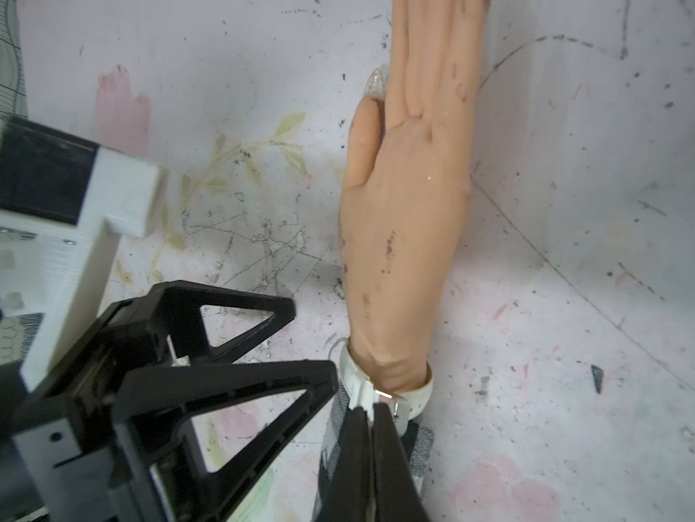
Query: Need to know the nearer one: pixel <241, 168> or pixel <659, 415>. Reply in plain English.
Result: Going with pixel <659, 415>.
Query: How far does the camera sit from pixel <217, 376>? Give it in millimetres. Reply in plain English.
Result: The depth is 113 mm.
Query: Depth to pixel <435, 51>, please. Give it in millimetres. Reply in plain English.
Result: I'd say 118 mm.
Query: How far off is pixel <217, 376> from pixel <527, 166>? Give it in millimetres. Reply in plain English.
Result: Straight line: 160 mm.
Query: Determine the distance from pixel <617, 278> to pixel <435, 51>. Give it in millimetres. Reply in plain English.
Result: Approximately 122 mm.
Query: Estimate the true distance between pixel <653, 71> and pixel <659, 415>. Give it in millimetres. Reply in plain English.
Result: Around 136 mm.
